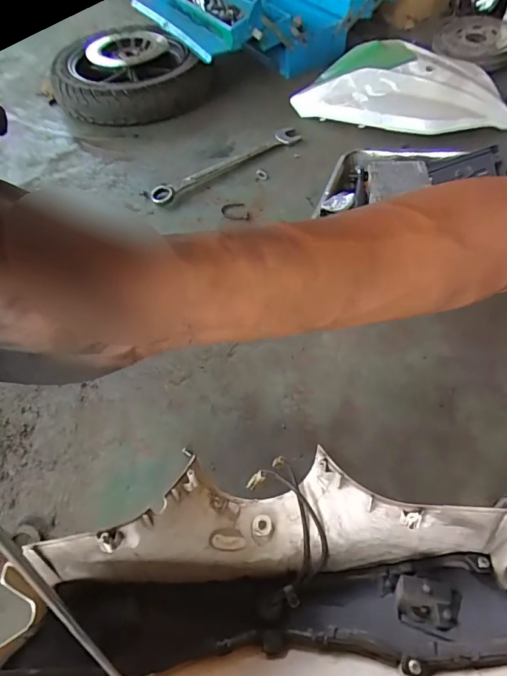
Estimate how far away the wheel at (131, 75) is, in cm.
115.0
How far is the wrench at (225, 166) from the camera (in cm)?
97.4
